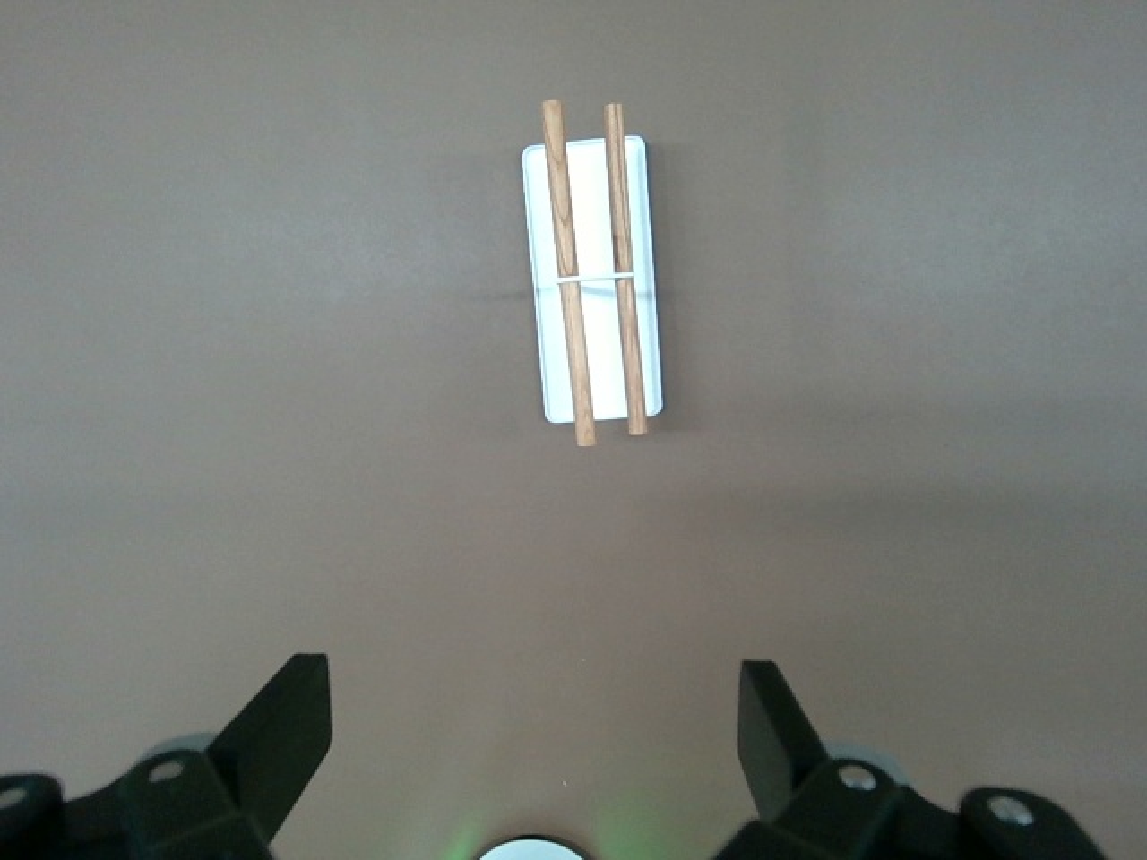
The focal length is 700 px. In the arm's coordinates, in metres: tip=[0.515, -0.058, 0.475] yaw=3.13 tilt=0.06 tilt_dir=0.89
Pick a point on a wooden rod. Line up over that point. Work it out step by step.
Wooden rod: pixel (551, 108)
Spot straight below the gripper: (588, 434)
Gap right in the image ≈ -0.018 m
Gap up in the image ≈ 0.243 m
Image right, in the arm's axes = (cos(yaw), sin(yaw)) = (cos(3.13), sin(3.13)) = (-1.000, 0.012)
Image up, in the arm's axes = (-sin(yaw), cos(yaw)) = (-0.012, -1.000)
Move = gap right · image right + gap up · image up = -0.018 · (-1.000, 0.012) + 0.243 · (-0.012, -1.000) = (0.015, -0.243) m
Target = tip + move = (0.515, -0.058) + (0.015, -0.243) = (0.530, -0.301) m
Length of the move = √(0.015² + (-0.243)²) = 0.243 m
Lined up before the move (within 0.02 m)? 0.243 ≥ 0.02, so no
